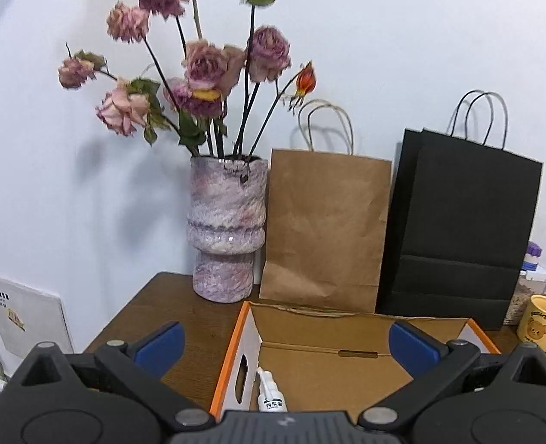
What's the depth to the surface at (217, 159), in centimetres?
About 46 centimetres from the camera.
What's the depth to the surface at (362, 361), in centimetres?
About 40 centimetres from the camera.
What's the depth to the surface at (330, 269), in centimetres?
About 53 centimetres from the camera.
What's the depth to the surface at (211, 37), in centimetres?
About 52 centimetres from the camera.
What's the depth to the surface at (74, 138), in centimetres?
About 61 centimetres from the camera.
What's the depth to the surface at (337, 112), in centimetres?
About 54 centimetres from the camera.
